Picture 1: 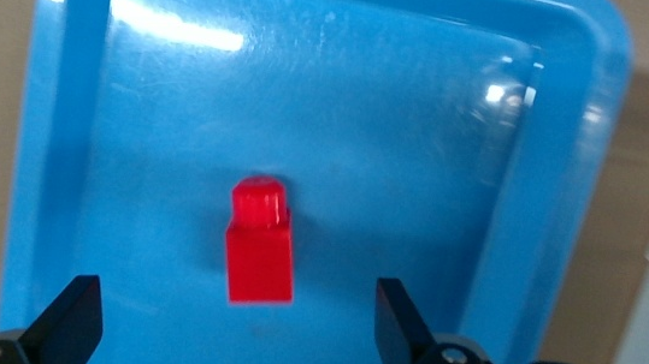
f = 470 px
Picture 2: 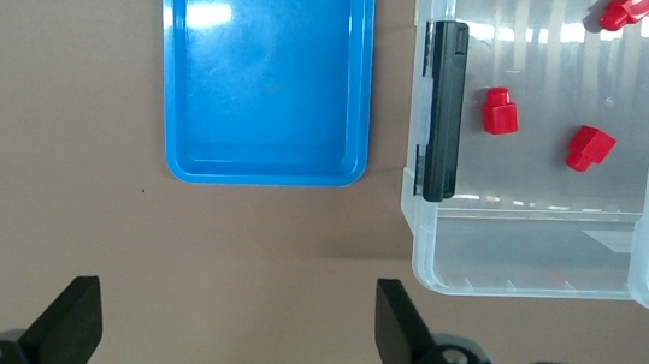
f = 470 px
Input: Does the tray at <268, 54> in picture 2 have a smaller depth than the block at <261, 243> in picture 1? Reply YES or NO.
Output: NO.
